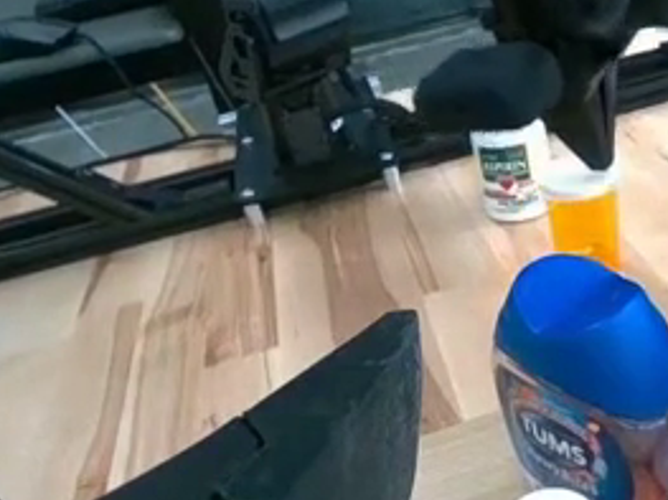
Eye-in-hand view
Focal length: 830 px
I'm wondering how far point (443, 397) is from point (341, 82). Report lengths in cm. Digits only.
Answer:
30.5
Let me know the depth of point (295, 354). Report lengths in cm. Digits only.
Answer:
48.0
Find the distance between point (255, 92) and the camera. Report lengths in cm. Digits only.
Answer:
61.9
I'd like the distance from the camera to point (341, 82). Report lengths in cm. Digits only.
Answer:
63.6
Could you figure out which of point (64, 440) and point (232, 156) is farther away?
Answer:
point (232, 156)
